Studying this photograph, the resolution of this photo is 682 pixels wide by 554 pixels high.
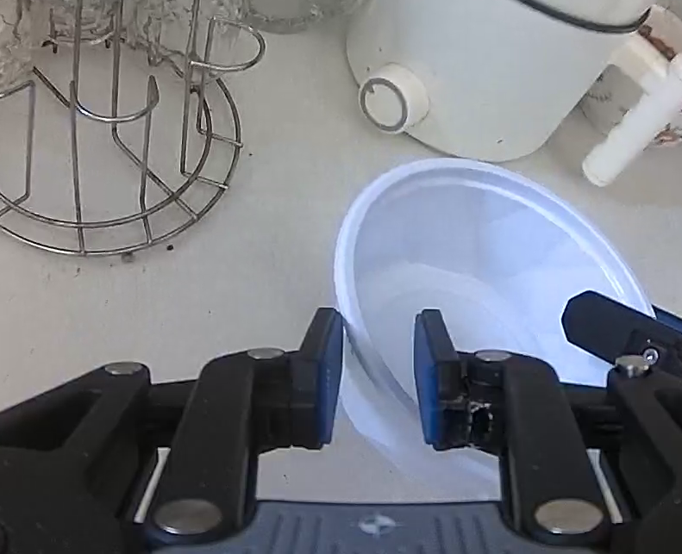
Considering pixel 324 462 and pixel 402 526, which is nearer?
pixel 402 526

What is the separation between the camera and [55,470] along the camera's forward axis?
0.226 feet

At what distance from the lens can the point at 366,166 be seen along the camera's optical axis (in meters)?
0.38

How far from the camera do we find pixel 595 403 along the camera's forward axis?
0.323 ft

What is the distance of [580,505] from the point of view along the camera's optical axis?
0.06m

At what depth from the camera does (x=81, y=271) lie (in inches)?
11.69

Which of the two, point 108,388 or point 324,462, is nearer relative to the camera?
point 108,388

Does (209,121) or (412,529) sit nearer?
(412,529)

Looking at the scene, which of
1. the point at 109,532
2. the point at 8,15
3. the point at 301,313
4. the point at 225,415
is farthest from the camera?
the point at 301,313

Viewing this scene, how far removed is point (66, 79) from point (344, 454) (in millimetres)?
257

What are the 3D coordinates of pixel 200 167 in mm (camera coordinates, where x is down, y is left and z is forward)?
(-58, 76, 340)

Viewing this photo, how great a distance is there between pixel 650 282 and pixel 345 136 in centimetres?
23.0

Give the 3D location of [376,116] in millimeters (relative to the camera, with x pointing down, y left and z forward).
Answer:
(-95, -21, 376)

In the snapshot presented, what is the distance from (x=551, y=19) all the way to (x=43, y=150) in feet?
0.91

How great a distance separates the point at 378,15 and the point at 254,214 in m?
0.14

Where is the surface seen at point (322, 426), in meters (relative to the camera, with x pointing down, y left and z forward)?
(0.025, 0.003, 0.106)

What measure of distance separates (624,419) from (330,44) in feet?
1.27

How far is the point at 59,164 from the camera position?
318mm

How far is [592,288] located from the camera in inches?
8.44

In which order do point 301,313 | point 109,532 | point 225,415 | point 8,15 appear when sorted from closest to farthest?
point 109,532, point 225,415, point 8,15, point 301,313

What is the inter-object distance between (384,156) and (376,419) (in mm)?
260

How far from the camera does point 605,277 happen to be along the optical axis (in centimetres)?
21.1

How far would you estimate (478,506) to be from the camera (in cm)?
6.6
